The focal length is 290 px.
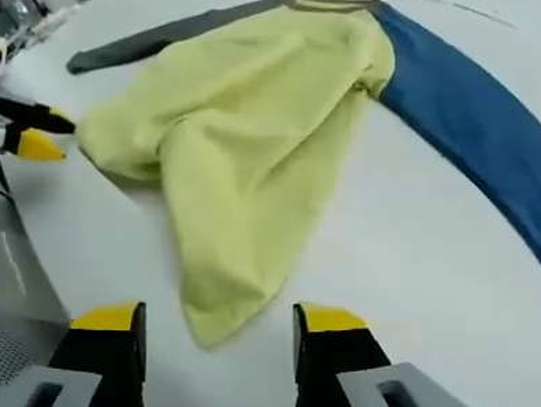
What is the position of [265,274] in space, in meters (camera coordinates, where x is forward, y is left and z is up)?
(0.158, 0.002, -0.039)

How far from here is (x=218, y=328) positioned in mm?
145

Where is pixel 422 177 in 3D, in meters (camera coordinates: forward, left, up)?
(0.172, -0.101, 0.015)

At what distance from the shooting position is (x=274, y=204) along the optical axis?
0.182 m

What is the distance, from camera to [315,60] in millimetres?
255

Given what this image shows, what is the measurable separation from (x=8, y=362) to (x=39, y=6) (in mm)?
6629

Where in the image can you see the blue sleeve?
(499, 156)

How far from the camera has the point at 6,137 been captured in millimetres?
174

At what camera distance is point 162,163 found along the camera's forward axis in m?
0.177

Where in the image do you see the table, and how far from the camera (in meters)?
[432, 314], 0.128 meters

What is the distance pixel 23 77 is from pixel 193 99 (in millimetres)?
792

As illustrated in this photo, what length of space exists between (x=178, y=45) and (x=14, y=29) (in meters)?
6.334

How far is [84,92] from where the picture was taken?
1.144 ft

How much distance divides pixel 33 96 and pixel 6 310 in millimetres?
492

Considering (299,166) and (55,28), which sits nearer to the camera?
(299,166)

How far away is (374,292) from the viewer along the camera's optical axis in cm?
14.2

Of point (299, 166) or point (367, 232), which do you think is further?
point (299, 166)

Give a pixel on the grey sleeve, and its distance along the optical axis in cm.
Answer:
[165,39], 37.2 cm

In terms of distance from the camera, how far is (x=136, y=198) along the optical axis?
0.688 feet
